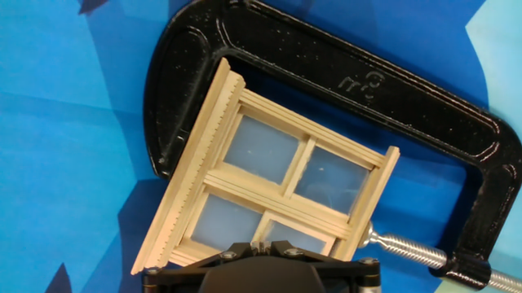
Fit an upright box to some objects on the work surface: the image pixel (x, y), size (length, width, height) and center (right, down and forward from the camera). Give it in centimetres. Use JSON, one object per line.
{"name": "wooden miniature window", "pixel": [250, 168], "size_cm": [15.0, 14.6, 2.1], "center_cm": [0.7, 4.1, 27.5]}

